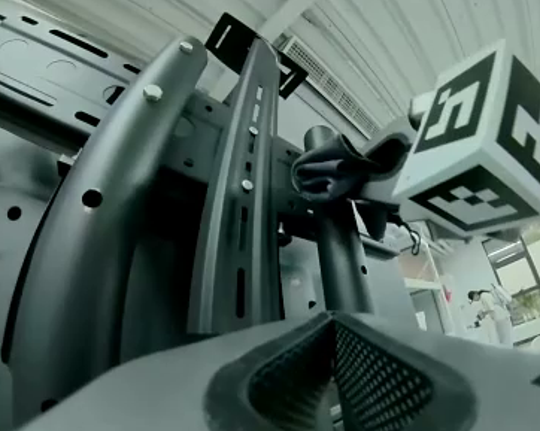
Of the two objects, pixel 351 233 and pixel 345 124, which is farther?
pixel 345 124

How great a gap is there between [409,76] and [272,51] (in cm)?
161.4

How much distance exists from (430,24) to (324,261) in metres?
1.874

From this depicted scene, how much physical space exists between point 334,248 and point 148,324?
175mm

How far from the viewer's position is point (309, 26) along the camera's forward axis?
1.182 m

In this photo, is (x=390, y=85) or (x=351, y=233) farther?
(x=390, y=85)

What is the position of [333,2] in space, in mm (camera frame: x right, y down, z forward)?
(278, -1174, 899)

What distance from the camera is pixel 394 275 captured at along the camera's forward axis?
0.504m

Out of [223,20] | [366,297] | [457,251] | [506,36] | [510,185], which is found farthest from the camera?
[457,251]

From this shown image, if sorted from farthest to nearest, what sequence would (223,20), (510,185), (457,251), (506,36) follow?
1. (457,251)
2. (506,36)
3. (223,20)
4. (510,185)

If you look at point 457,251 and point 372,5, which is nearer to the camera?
point 372,5

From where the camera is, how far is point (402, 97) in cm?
152.6

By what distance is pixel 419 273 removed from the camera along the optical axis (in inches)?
65.81

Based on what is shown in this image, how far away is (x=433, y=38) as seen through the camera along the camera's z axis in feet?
3.470

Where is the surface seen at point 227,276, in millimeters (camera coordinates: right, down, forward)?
(-33, 46, 172)

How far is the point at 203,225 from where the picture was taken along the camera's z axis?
0.598 feet

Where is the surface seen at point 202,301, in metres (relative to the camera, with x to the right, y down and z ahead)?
(-0.048, 0.059, 0.153)

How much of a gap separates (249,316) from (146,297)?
0.086 metres

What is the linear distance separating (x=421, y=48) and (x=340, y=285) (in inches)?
74.93

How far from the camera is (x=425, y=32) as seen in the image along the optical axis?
1.037 meters

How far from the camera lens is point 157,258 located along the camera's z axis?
197 mm

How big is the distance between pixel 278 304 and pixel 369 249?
0.722 ft

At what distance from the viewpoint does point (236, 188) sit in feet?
0.710
